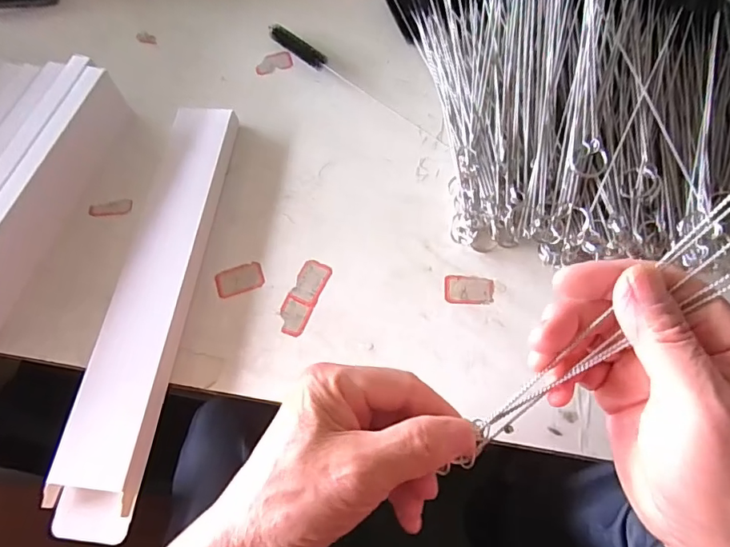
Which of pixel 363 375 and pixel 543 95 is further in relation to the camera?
pixel 543 95

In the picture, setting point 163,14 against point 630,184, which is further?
point 163,14

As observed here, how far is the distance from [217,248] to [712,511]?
341mm

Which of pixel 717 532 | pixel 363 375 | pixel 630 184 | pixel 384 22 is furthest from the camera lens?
pixel 384 22

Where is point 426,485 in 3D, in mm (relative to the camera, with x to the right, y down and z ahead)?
(32, 112, 258)

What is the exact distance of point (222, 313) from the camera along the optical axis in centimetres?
37.0

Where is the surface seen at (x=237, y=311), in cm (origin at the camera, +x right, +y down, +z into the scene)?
(-9.7, 2.9, 37.1)

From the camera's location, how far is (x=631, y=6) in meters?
0.374

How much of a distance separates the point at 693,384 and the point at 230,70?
0.453 m

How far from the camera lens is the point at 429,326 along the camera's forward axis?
1.188 feet

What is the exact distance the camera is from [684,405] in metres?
0.188

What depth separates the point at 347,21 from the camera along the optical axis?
49.1cm

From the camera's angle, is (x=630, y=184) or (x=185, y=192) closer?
(x=630, y=184)

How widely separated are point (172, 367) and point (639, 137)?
0.375 meters

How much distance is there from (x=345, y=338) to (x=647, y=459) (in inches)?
8.15

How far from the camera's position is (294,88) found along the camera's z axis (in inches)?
18.15

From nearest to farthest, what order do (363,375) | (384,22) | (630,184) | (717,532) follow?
(717,532) < (363,375) < (630,184) < (384,22)

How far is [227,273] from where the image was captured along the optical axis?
383 millimetres

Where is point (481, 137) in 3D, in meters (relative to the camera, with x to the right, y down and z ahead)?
(0.089, -0.104, 0.375)

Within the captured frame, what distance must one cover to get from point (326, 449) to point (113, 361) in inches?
7.76

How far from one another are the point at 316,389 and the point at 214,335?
15.0 cm

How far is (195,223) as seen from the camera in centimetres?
38.1

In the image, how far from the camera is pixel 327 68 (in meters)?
0.460
